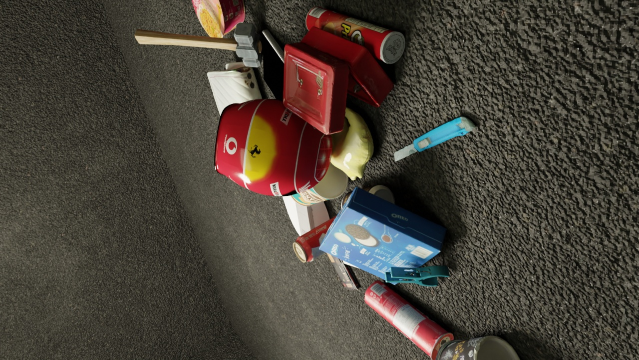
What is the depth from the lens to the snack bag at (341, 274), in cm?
133.5
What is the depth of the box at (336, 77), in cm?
81.9
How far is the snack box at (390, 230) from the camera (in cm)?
95.8
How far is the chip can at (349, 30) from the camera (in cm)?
81.4
